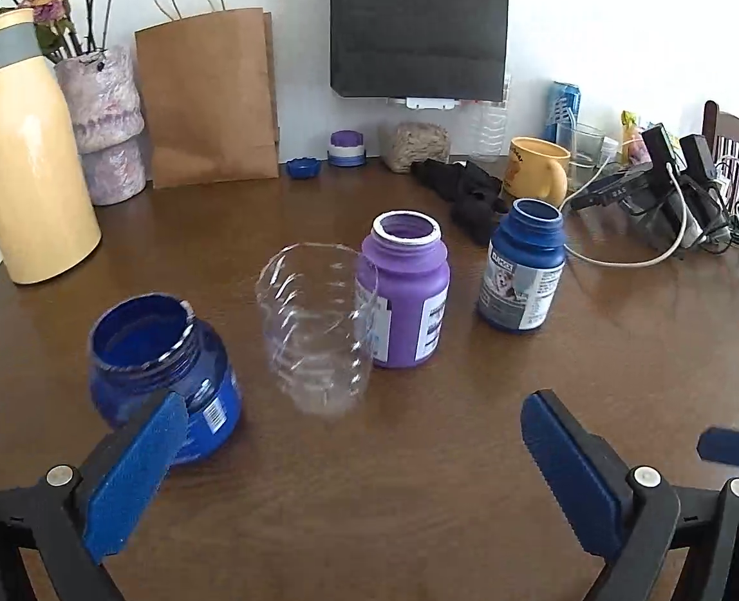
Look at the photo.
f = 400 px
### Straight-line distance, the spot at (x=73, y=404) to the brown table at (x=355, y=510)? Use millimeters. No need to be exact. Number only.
217

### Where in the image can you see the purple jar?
(x=409, y=295)

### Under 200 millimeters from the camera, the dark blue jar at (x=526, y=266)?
Nope

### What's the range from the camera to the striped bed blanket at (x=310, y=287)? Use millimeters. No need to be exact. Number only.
Not visible

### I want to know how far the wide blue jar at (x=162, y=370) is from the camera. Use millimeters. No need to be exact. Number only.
169

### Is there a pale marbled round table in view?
Nope

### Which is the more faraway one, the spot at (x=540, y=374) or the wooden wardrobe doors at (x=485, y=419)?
Not found

